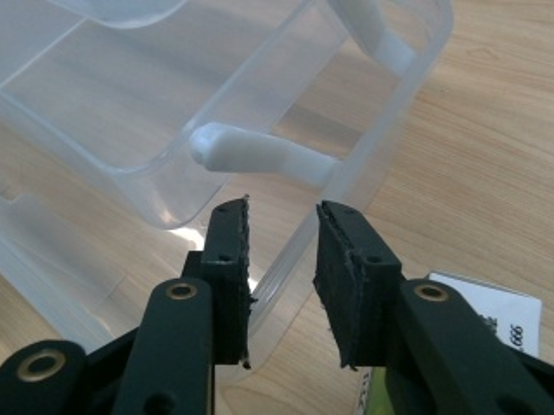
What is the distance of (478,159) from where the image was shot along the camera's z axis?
23.5 cm

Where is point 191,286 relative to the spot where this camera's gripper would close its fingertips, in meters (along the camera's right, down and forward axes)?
(-0.017, 0.009, -0.041)

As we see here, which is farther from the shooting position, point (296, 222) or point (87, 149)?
point (87, 149)

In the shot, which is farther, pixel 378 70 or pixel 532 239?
pixel 378 70

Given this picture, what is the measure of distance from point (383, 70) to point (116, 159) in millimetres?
199

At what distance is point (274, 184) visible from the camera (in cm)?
23.3

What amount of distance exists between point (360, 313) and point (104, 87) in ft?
0.925

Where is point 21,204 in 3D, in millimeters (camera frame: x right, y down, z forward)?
(-171, -2, 238)

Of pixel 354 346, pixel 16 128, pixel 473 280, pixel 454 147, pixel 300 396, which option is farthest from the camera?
pixel 16 128

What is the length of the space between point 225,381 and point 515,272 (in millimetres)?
155

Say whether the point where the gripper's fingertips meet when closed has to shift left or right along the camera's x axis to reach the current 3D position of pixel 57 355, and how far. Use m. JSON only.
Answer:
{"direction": "left", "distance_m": 0.035}

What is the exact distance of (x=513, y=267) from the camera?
0.658 ft

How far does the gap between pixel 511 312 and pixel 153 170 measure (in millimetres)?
213

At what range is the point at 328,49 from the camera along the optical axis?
0.289 m

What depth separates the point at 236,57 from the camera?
294 mm

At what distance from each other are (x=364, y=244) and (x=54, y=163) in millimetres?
249

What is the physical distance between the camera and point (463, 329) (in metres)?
0.064

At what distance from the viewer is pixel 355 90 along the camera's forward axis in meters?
0.268

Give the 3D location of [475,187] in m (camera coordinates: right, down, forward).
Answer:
(0.114, -0.012, 0.225)

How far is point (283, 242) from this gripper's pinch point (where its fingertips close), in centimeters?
10.1

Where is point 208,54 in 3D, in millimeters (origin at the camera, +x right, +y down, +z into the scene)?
(-55, -123, 298)

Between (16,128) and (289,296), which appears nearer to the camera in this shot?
(289,296)

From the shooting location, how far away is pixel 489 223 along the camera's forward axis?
21.3 centimetres

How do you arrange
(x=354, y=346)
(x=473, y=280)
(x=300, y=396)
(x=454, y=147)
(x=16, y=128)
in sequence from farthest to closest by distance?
(x=16, y=128)
(x=454, y=147)
(x=473, y=280)
(x=300, y=396)
(x=354, y=346)

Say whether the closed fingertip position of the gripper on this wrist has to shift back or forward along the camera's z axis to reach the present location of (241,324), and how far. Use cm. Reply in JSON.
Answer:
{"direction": "back", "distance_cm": 3.5}

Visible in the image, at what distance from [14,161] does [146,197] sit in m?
0.114

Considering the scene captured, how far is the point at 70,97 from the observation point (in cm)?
28.2
